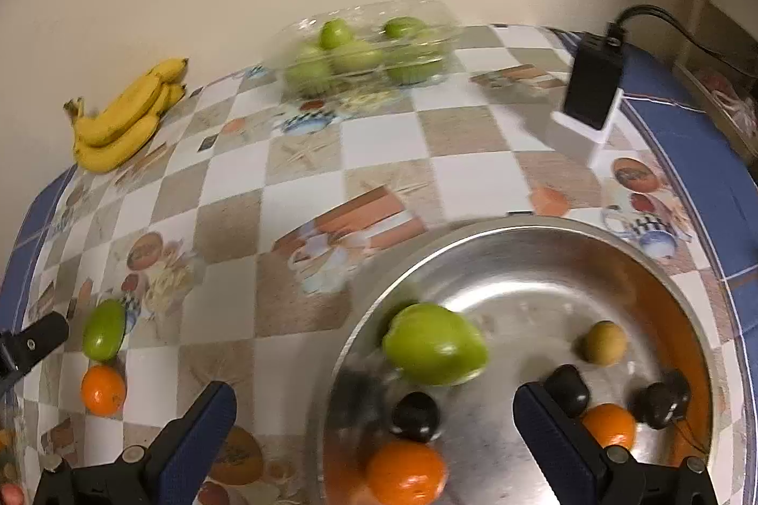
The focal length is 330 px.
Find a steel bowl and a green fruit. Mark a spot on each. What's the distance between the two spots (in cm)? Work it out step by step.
Steel bowl: pixel (533, 281), depth ≈ 18.0 cm
Green fruit: pixel (438, 348), depth ≈ 14.9 cm
Difference across the image ≈ 7.3 cm
Depth difference = 18.0 - 14.9 = 3.1 cm
Distance = √(difference across the image² + depth difference²) = √(7.3² + 3.1²) = 7.9 cm
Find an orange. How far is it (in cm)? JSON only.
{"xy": [405, 474], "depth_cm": 13.3}
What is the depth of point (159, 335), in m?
0.220
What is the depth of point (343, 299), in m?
0.203
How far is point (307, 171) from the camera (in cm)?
24.9
